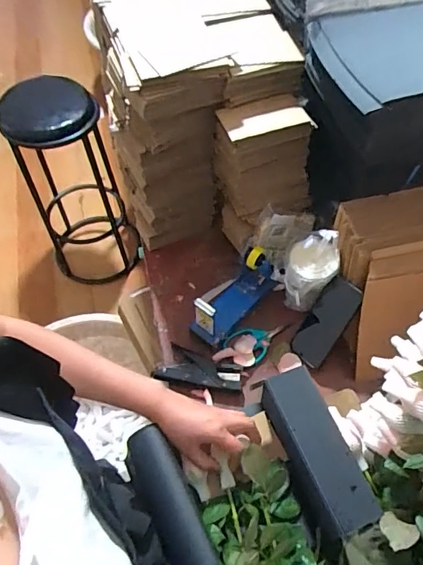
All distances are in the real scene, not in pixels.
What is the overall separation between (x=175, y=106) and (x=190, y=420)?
1.570 ft

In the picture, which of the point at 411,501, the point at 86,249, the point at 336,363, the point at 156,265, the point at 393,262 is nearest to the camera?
the point at 411,501

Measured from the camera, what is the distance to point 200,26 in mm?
800

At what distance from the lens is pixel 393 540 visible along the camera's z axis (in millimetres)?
514

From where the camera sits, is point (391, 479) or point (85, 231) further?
point (85, 231)

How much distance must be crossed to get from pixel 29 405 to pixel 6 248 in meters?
2.023

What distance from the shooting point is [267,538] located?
526mm

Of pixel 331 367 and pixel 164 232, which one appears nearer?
pixel 331 367

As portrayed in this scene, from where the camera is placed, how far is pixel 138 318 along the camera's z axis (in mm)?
1179

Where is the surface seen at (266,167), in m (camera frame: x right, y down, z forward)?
(0.095, -0.199, 0.777)

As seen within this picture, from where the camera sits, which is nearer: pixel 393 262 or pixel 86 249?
pixel 393 262

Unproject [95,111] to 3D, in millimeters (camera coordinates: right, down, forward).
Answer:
(-345, -511, 1384)

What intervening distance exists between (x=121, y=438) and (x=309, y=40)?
1337mm

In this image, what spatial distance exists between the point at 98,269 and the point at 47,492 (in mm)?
1749

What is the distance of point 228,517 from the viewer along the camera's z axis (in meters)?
0.568

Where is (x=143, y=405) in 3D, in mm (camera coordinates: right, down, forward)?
(-88, 160, 573)

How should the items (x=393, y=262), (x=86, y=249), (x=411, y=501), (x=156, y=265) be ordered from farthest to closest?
(x=86, y=249) → (x=156, y=265) → (x=393, y=262) → (x=411, y=501)

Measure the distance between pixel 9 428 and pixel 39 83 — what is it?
1405 millimetres

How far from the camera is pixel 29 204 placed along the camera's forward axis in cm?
211.9

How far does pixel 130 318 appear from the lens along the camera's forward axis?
1.185 metres

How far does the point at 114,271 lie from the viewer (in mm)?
1989

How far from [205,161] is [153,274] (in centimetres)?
24.9

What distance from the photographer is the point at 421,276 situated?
708 mm
